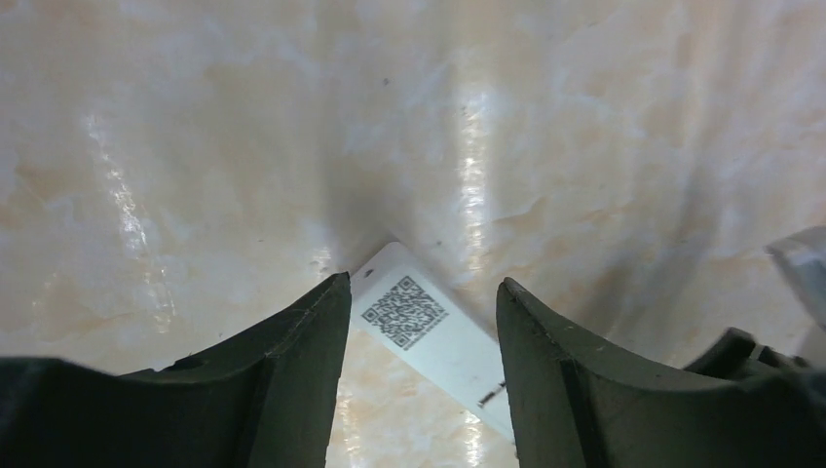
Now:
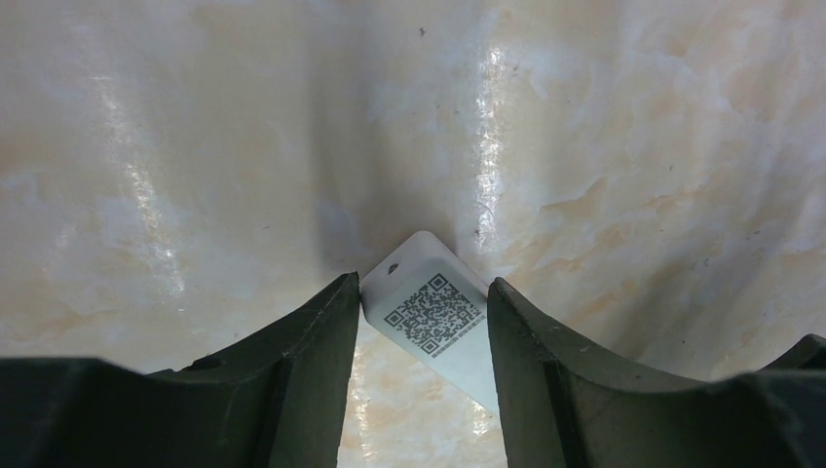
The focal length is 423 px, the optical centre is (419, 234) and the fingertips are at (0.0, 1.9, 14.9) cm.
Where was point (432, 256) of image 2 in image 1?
[402, 262]
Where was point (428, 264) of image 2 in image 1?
[398, 269]
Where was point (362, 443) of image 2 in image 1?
[345, 437]
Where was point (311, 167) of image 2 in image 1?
[298, 190]
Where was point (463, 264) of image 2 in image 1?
[429, 270]
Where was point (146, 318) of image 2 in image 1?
[157, 320]
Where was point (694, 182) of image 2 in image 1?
[623, 198]
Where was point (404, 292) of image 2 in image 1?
[378, 292]
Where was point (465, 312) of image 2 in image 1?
[430, 309]
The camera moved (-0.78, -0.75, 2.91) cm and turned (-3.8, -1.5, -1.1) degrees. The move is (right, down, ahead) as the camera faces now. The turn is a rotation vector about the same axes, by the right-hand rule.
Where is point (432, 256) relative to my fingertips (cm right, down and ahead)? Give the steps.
Match in image 1: (402, 262)
Lens distortion: small
With the camera's turn undone = (402, 262) rotated by (3.8, 1.5, 1.1) degrees = (413, 234)
Disparity in y = 234 - 256 = -22 px
Pixels from centre = 234 - 234 = 0 px
Depth = (focal length · move down - pixels from centre · move ahead) / disparity = (423 · (-0.75) - 0 · 2.91) / (-22) = (-317.25 - 0) / (-22) = -317.25 / (-22) = 14.4 cm
Right of the camera = (x - centre x) · depth / focal length = (432 - 419) · 14.4 / 423 = 0.4 cm
Down from the camera = (y - centre y) · depth / focal length = (256 - 234) · 14.4 / 423 = 0.7 cm
From the fingertips = (right, down, depth) - fingertips = (0.4, 0.7, 14.4) - (0.0, 1.9, 14.9) = (0.4, -1.2, -0.5) cm
Would the fingertips close on that exact spot? maybe
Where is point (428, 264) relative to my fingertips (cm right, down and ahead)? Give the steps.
Match in image 1: (398, 269)
Lens distortion: small
With the camera's turn undone = (398, 269) rotated by (3.8, 1.5, 1.1) degrees = (409, 241)
Disparity in y = 241 - 264 = -23 px
Pixels from centre = 241 - 234 = 7 px
Depth = (focal length · move down - pixels from centre · move ahead) / disparity = (423 · (-0.75) - 7 · 2.91) / (-23) = (-317.25 - 20.37) / (-23) = -337.62 / (-23) = 14.7 cm
Right of the camera = (x - centre x) · depth / focal length = (428 - 419) · 14.7 / 423 = 0.3 cm
Down from the camera = (y - centre y) · depth / focal length = (264 - 234) · 14.7 / 423 = 1.0 cm
From the fingertips = (right, down, depth) - fingertips = (0.3, 1.0, 14.7) - (0.0, 1.9, 14.9) = (0.3, -0.9, -0.2) cm
Would the fingertips close on that exact spot? maybe
